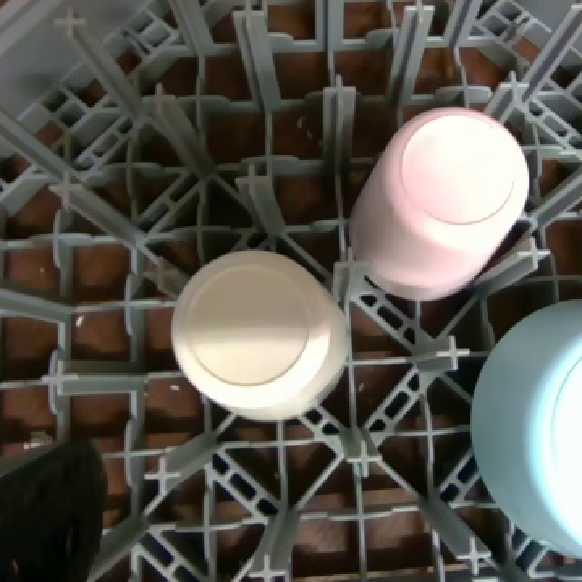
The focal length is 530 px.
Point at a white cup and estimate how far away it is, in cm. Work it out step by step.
Location: (259, 340)
Edges: (207, 397), (311, 275)
Apparent size = sqrt((311 - 207)^2 + (397 - 275)^2) = 160 px
Physical size ≈ 5.7 cm
Distance = focal length * physical size / apparent size = 530 * 5.7 / 160 = 18.9 cm
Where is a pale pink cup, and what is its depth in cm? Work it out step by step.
Location: (440, 204)
Edges: (377, 163), (498, 244)
Apparent size = sqrt((498 - 377)^2 + (244 - 163)^2) = 146 px
Physical size ≈ 5.7 cm
Distance = focal length * physical size / apparent size = 530 * 5.7 / 146 = 20.7 cm
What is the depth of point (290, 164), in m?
0.300
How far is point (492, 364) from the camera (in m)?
0.243
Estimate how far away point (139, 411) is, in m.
0.275
